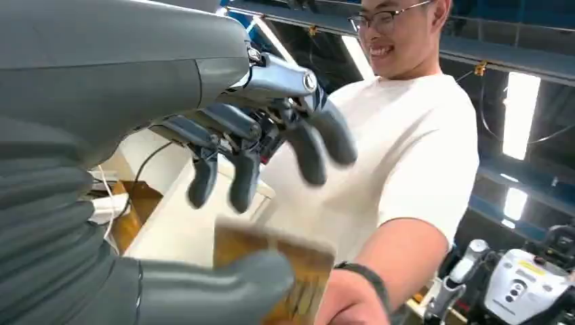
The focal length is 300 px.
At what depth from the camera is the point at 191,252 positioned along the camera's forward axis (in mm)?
537

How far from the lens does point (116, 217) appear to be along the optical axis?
545 mm

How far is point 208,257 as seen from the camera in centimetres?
56.7
